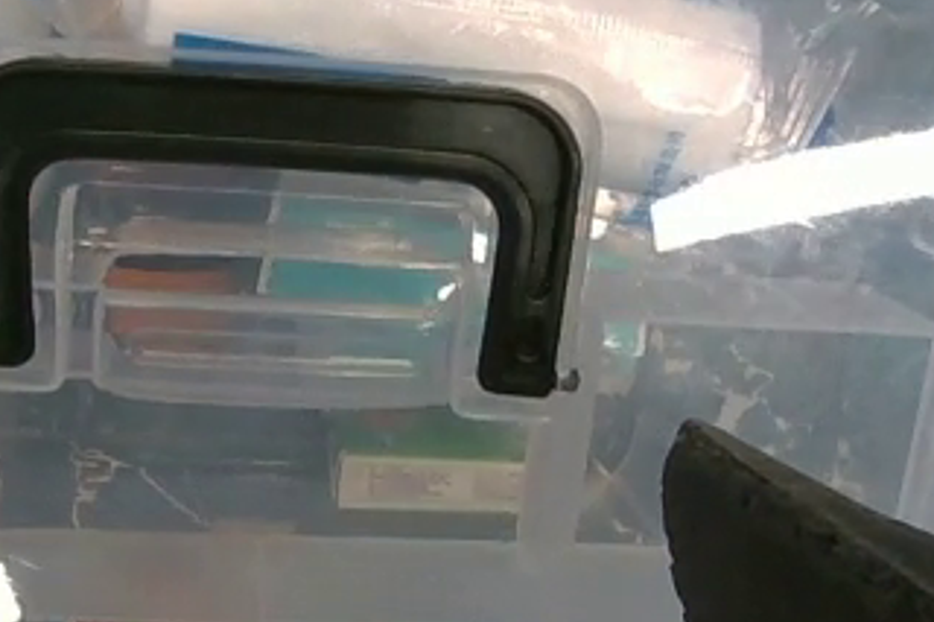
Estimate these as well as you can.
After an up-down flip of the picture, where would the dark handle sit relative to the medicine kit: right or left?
Left.

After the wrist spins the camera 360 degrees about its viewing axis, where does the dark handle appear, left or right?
Left.

